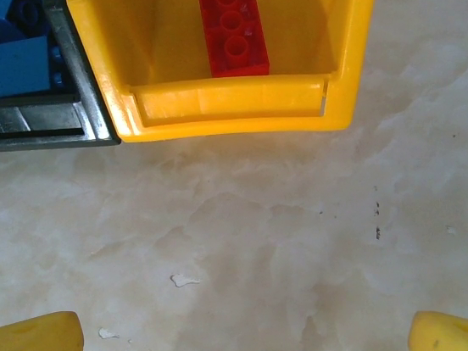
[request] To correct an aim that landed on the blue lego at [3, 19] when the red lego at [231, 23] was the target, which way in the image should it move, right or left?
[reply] right
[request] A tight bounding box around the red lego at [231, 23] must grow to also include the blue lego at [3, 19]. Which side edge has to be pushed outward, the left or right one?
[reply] left
